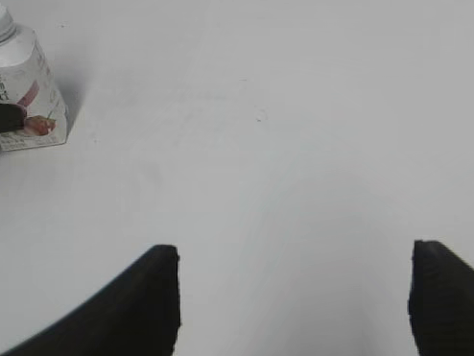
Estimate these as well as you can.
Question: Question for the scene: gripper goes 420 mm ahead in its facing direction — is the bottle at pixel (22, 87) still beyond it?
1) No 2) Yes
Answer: 1

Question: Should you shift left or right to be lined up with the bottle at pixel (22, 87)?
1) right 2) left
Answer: 2

